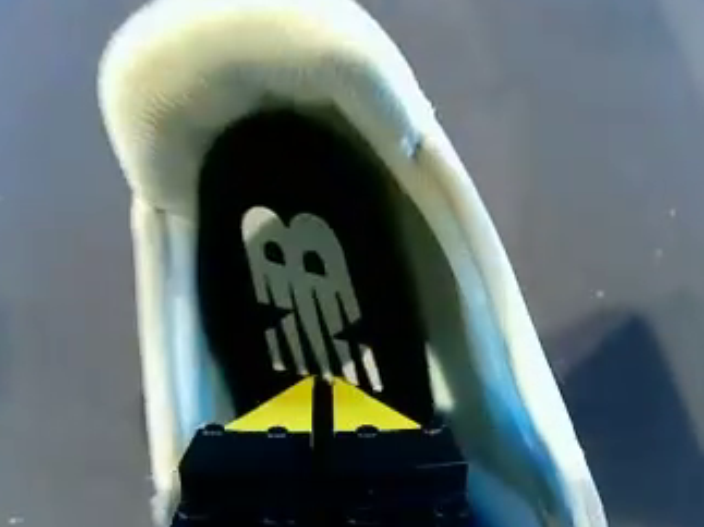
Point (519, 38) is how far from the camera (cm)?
17.8 cm

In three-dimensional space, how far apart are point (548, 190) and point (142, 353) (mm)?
172 mm

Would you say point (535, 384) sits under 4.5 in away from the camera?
yes

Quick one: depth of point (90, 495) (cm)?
15.9 cm

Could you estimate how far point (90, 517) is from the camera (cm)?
15.8 cm

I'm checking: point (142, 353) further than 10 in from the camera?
no

